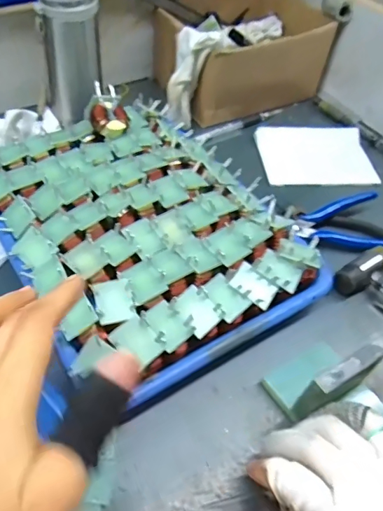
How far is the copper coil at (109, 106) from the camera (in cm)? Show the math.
Endpoints: (109, 84), (109, 138)
True span ≈ 5.9 cm
Span in pixels = 138 − 84 = 54 px
Focal length ≈ 440 px
Distance from the camera = focal length × true span ÷ span in pixels = 440 × 5.9 ÷ 54 = 48.1 cm
